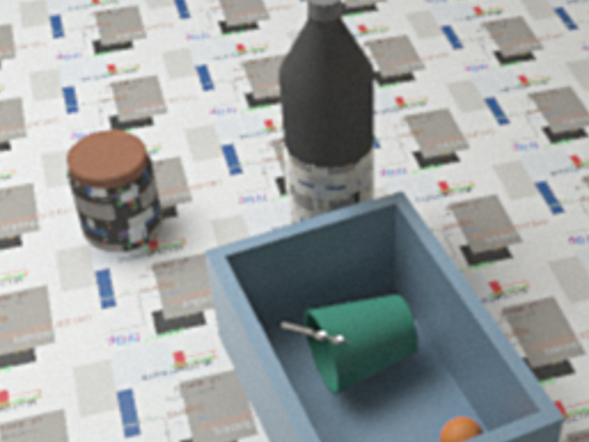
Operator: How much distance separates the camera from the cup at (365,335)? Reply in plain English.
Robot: The cup at (365,335) sits about 96.9 centimeters away.
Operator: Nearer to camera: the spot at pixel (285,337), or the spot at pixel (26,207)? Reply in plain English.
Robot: Looks like the spot at pixel (285,337).
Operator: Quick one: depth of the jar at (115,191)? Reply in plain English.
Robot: The camera is 110.7 centimeters from the jar at (115,191).
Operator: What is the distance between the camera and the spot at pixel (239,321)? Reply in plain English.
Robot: It's about 93.1 centimeters away.
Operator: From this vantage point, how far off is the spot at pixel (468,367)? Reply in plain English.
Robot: 96.7 centimeters from the camera.
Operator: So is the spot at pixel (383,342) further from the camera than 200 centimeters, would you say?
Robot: no
